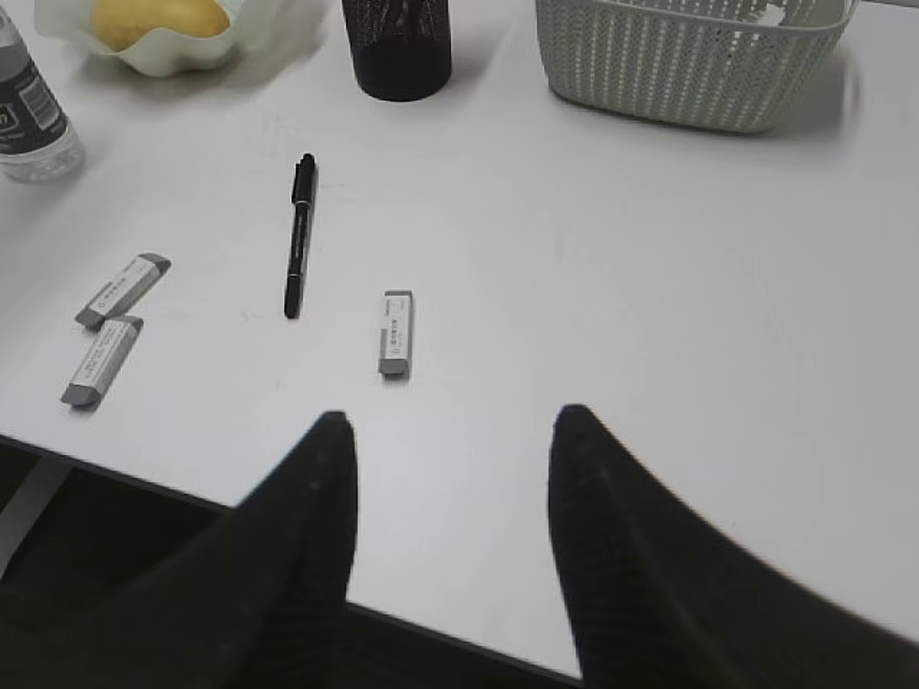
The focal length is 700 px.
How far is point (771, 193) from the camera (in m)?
0.448
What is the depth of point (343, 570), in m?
0.109
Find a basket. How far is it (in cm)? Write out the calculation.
Location: (697, 63)
Opposite edges: (544, 66), (817, 66)
Apparent size = 817 - 544 = 273 px
True size ≈ 17.2 cm
Depth = focal length * true size / apparent size = 700 * 17.2 / 273 = 44.1 cm
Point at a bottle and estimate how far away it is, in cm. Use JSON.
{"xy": [39, 142], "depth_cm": 44.7}
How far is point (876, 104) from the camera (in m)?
0.494
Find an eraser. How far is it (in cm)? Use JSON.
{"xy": [397, 326], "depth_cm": 38.6}
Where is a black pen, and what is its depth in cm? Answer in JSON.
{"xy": [305, 183], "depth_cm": 46.0}
